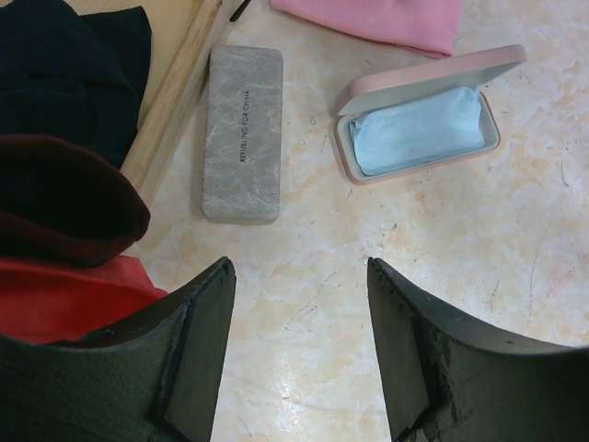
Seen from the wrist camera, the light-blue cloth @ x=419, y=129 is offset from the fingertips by 117 mm to the right.
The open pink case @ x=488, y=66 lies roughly 258 mm from the fingertips.
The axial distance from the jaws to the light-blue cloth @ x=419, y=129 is 222 mm.
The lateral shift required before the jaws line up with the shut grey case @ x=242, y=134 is 52 mm to the left.
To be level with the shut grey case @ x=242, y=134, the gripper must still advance 176 mm.
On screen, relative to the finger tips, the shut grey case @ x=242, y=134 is higher.
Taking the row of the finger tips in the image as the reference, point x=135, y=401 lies below it.
